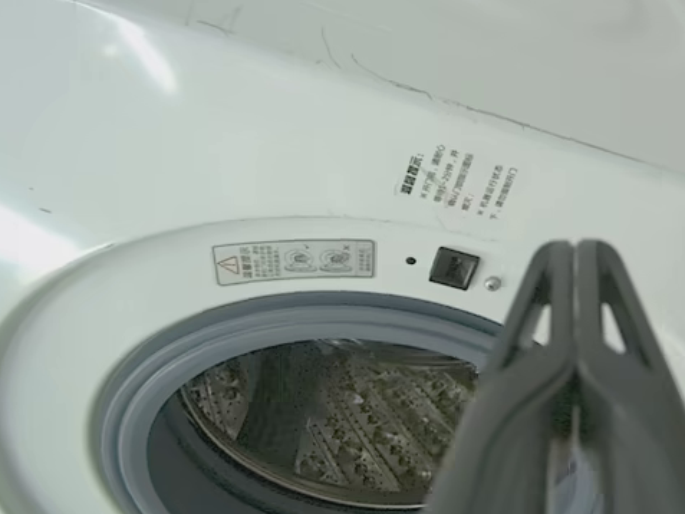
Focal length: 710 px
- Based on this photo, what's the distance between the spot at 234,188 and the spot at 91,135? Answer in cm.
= 6.1
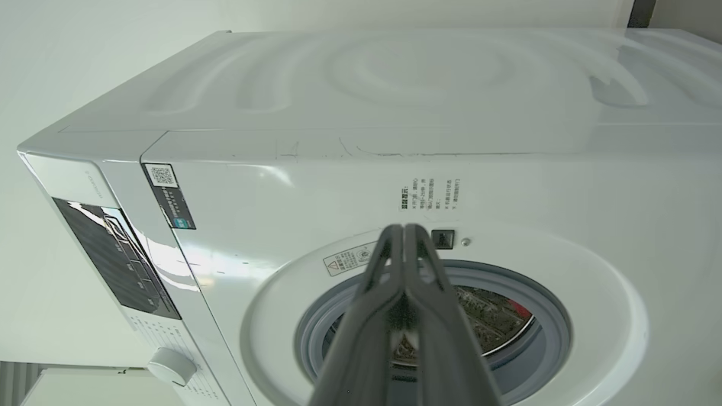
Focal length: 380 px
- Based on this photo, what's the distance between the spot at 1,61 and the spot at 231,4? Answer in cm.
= 63.3
